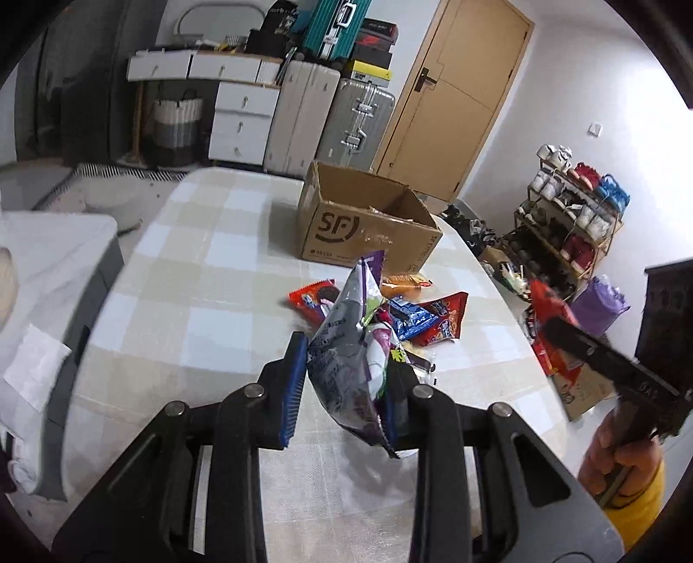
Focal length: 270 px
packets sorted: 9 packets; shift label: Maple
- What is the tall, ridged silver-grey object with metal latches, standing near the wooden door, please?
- A suitcase
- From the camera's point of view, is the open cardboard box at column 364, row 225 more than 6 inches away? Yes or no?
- yes
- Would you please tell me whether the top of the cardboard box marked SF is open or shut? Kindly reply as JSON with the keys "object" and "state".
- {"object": "cardboard box", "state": "open"}
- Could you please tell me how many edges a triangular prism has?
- Nine edges
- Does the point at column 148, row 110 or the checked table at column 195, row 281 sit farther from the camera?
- the point at column 148, row 110
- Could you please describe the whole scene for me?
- A black two-jawed gripper holds a shiny wrapped packet above a table with a pale checked cover, where more colourful packets and a cardboard box sit. Behind the table are a white desk, some suitcases, a wooden door and a rack full of shoes. At the right, a hand in a yellow sleeve holds another black gripper with a red packet.
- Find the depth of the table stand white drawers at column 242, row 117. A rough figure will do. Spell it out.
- fifty inches
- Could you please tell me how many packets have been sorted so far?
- So far, 9 packets have been sorted.
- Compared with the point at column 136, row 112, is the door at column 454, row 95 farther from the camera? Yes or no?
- yes
